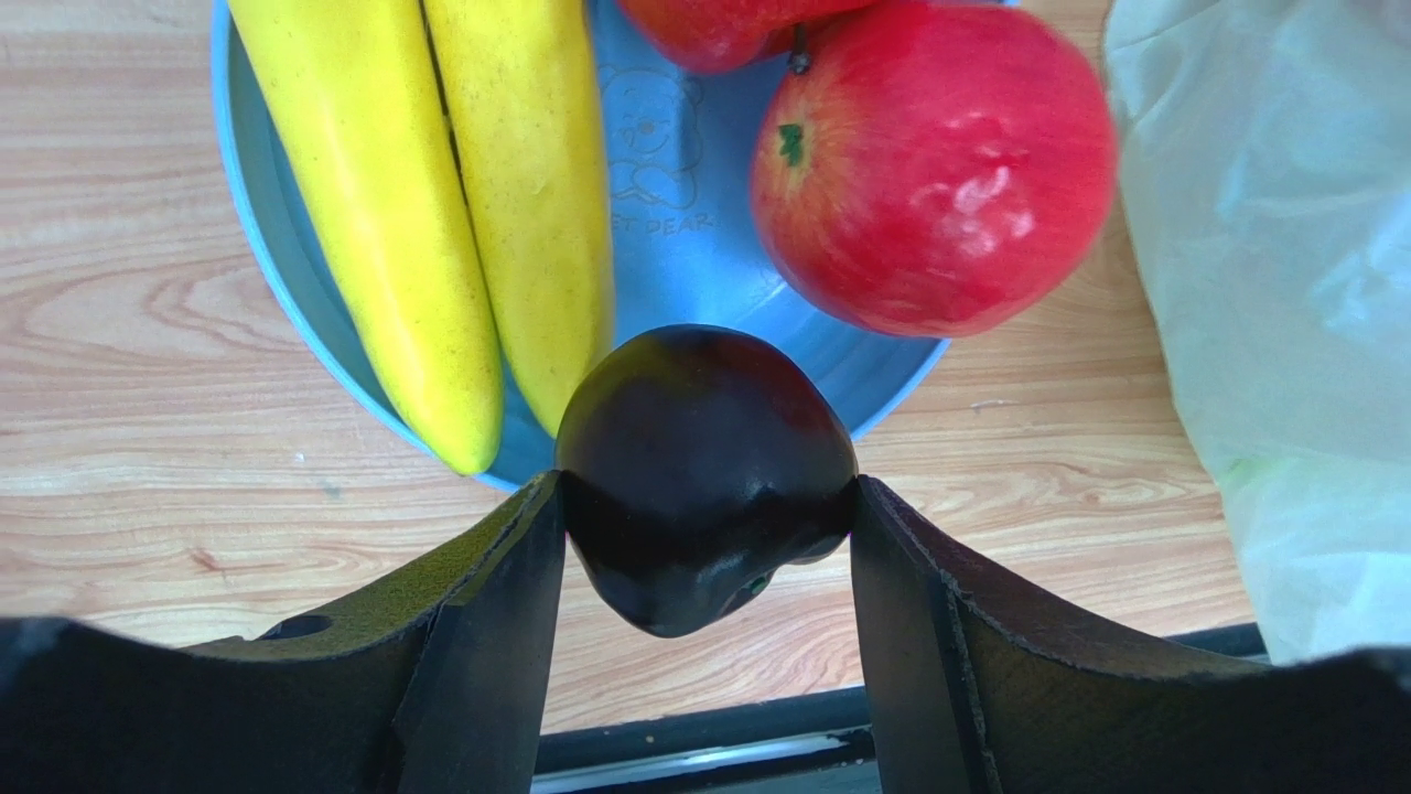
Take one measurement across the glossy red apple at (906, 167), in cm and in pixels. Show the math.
Actual size ≈ 8.0 cm
Opposite edges: (754, 156), (1115, 184)
Size in the image = √((1115 − 754)² + (184 − 156)²) = 362 px
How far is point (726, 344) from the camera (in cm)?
14.6
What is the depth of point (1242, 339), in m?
0.191
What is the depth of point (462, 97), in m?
0.157
